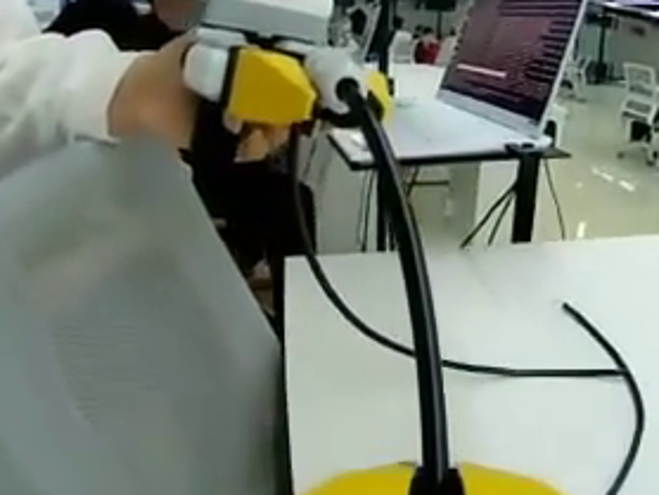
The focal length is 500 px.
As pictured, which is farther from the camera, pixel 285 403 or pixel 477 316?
pixel 477 316

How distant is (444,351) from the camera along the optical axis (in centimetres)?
44.1

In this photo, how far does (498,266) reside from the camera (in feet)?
1.942

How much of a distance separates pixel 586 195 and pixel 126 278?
11.511ft

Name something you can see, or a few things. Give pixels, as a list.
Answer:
- cable [408,268]

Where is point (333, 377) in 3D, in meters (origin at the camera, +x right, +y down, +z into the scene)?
(0.001, 0.110, 0.417)

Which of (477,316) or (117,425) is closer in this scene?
(117,425)

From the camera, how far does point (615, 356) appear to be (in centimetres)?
40.5

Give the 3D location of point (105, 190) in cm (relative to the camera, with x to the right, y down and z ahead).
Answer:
(-15.3, -3.7, 31.2)

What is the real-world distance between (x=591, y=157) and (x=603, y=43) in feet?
5.739

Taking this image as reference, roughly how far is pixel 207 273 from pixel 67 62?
0.646 ft

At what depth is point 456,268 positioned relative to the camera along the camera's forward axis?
59.1 cm

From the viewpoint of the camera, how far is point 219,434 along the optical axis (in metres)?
0.323

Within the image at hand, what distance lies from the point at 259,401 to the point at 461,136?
41.8 centimetres

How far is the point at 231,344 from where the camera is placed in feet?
1.286

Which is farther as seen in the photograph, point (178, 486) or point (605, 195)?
point (605, 195)

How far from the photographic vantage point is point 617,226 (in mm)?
2666

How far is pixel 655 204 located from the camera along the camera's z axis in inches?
117.92
